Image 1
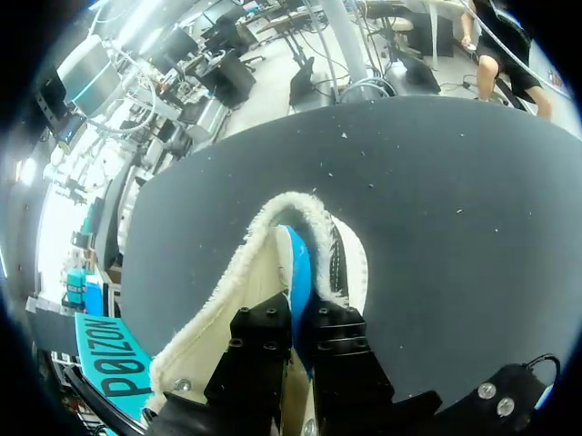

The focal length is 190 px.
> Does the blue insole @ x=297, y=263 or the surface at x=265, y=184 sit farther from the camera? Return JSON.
{"answer": "surface at x=265, y=184"}
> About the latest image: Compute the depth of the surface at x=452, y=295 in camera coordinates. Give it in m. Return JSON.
{"answer_m": 0.092}
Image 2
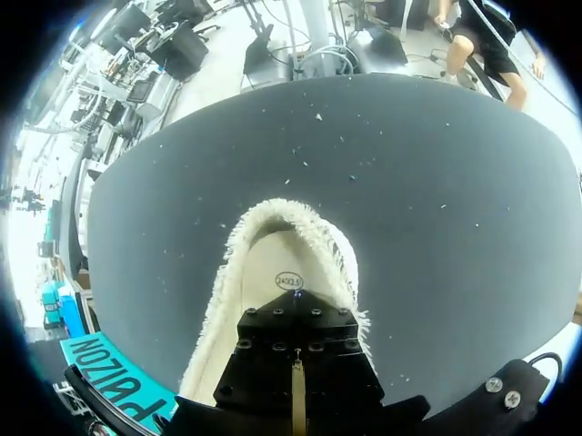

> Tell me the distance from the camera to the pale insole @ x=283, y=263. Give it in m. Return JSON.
{"answer_m": 0.106}
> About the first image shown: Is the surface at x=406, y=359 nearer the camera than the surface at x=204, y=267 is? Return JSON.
{"answer": true}
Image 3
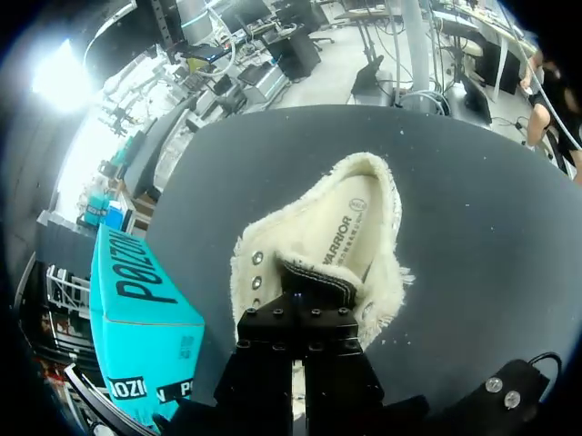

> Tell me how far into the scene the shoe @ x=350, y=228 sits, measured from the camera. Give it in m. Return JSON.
{"answer_m": 0.157}
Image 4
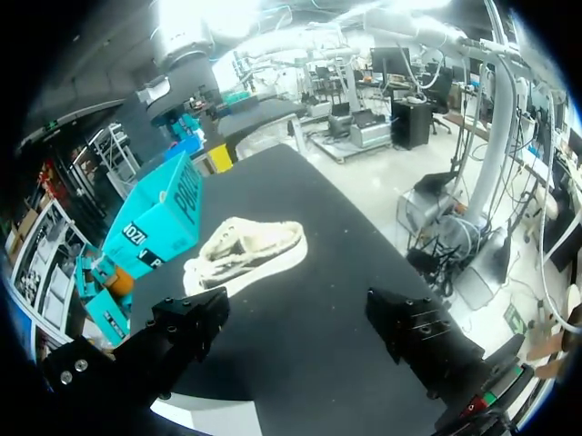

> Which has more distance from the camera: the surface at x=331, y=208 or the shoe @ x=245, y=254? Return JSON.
{"answer": "surface at x=331, y=208"}
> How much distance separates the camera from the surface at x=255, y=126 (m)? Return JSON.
{"answer_m": 1.189}
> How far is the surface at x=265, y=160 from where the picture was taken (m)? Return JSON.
{"answer_m": 0.688}
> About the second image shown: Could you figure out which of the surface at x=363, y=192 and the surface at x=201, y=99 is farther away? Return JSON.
{"answer": "surface at x=201, y=99"}
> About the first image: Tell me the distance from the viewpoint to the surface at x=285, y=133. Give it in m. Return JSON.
{"answer_m": 0.197}
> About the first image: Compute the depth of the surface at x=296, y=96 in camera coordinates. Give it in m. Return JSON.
{"answer_m": 0.788}
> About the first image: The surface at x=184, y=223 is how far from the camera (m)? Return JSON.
{"answer_m": 0.234}
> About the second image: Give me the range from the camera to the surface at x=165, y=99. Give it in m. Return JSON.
{"answer_m": 1.130}
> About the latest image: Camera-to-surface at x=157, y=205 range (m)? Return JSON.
{"answer_m": 0.350}
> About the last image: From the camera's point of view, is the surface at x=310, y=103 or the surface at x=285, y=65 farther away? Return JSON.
{"answer": "surface at x=310, y=103"}
